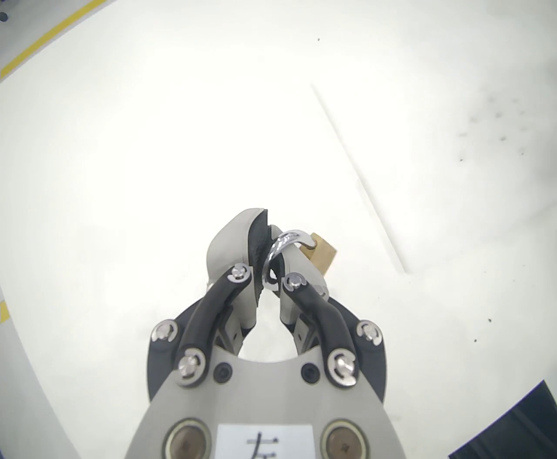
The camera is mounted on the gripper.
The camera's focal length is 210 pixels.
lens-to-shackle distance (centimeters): 11.6
